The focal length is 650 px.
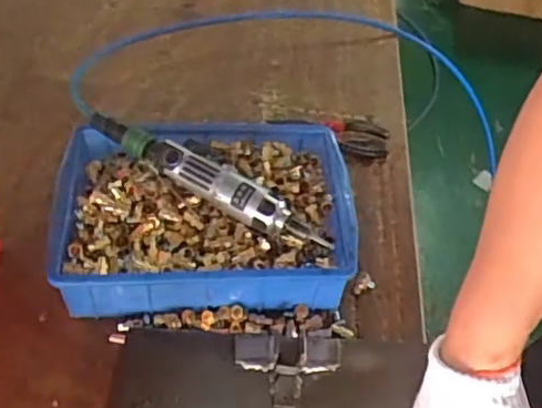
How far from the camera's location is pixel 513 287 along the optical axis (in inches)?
16.08

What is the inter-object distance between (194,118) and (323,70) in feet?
0.667

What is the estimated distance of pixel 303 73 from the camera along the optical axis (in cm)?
92.6

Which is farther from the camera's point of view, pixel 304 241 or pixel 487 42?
pixel 487 42

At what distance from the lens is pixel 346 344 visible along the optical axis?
2.119ft

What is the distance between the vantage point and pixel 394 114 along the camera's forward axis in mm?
884

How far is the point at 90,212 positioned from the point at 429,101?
4.354 ft

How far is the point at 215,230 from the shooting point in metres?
0.658

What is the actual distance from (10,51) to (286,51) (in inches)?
15.27

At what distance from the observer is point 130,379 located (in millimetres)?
598

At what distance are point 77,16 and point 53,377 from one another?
57.3 centimetres

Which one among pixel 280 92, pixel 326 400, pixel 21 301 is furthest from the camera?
pixel 280 92

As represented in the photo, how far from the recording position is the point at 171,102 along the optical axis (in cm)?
86.2

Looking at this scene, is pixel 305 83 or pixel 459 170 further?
pixel 459 170

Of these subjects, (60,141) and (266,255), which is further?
(60,141)

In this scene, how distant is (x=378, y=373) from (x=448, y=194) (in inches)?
49.45

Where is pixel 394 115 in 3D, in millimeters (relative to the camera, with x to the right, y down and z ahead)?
(169, -121, 883)

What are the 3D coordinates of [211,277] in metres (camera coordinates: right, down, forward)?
(-0.055, 0.068, 0.601)

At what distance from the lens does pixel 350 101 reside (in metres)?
0.888

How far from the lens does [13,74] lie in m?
0.868

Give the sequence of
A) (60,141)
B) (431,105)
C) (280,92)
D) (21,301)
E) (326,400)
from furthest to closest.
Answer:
(431,105), (280,92), (60,141), (21,301), (326,400)

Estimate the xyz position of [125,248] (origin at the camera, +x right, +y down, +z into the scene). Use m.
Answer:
(-0.143, 0.044, 0.640)

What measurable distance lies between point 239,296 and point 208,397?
102 mm
